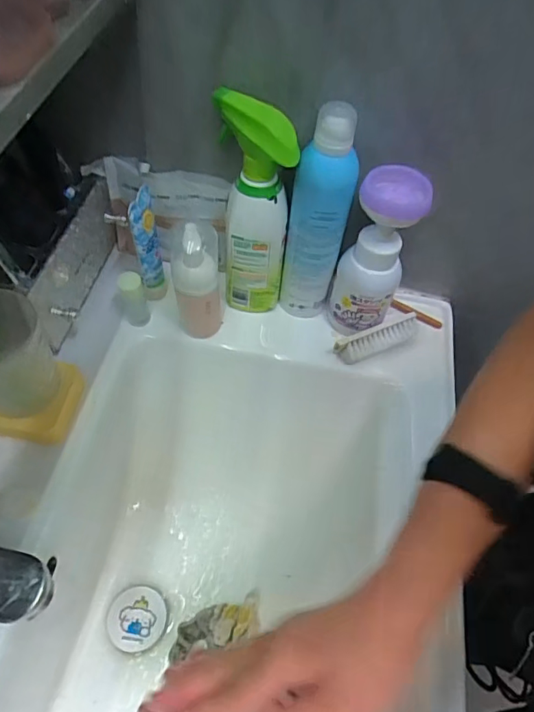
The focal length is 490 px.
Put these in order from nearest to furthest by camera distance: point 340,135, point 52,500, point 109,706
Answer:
point 340,135 < point 109,706 < point 52,500

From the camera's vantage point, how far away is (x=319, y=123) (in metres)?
0.41

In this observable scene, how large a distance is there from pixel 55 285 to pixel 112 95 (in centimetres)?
19.4

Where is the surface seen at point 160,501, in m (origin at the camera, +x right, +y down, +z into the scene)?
(-0.132, 0.180, 0.599)

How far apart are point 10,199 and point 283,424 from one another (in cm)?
37.1

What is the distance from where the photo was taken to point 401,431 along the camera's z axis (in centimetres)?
56.5

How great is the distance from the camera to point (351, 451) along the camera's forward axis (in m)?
0.58

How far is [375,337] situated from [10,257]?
38.0cm

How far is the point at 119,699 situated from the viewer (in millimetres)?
503

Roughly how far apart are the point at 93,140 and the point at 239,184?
0.17 metres

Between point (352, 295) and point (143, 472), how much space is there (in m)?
0.33

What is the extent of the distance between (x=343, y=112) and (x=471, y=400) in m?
0.26

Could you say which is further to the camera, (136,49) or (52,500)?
(52,500)

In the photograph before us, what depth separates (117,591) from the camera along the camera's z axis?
0.56 meters

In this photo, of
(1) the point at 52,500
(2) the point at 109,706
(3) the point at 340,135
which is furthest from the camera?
(1) the point at 52,500

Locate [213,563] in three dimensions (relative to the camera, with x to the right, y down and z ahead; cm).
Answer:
(-6.4, 24.7, 57.7)

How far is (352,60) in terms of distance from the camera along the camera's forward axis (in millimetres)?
441

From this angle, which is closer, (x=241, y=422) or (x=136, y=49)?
(x=136, y=49)

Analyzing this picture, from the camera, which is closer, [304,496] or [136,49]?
[136,49]

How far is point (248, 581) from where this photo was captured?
562mm

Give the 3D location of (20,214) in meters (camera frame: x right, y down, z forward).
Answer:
(-0.237, -0.136, 0.467)

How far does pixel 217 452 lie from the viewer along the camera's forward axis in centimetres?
60.2

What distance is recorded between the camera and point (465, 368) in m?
0.67
